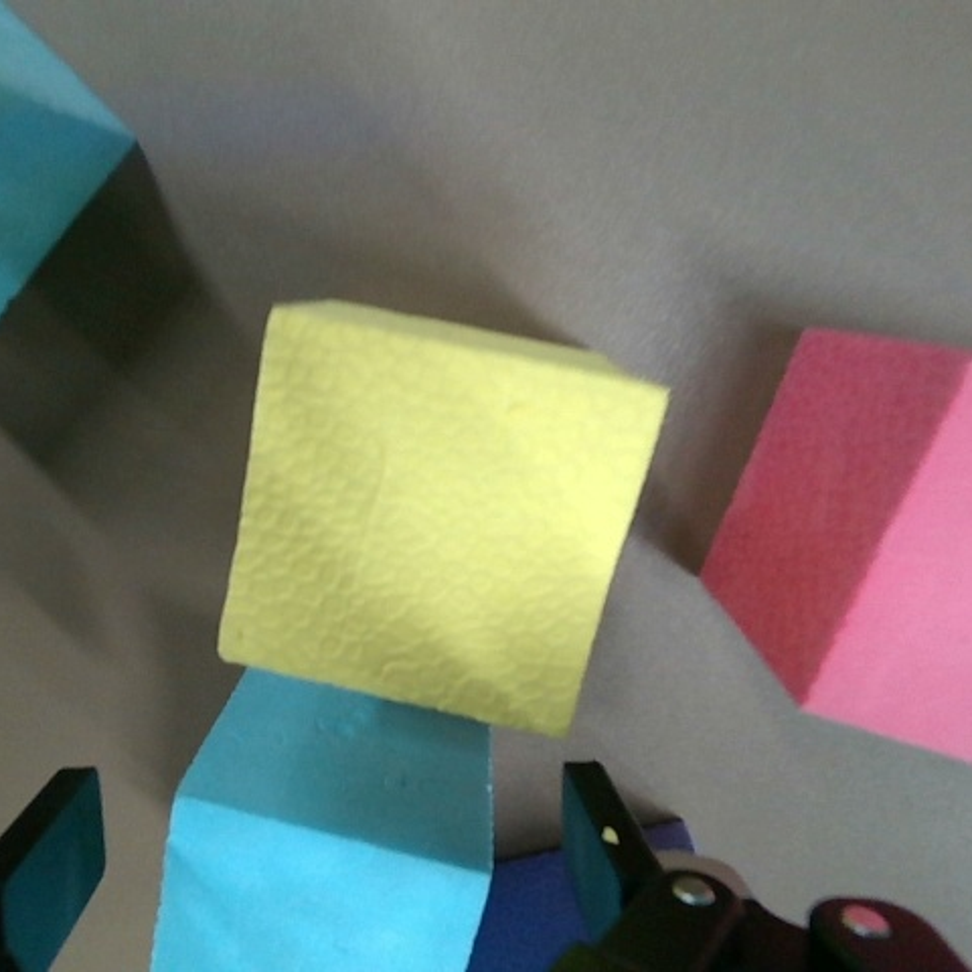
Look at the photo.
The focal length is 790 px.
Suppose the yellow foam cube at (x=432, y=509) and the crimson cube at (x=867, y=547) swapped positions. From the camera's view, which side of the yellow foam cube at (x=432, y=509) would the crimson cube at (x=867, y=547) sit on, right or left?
left

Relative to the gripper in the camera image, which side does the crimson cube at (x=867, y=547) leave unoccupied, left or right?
left

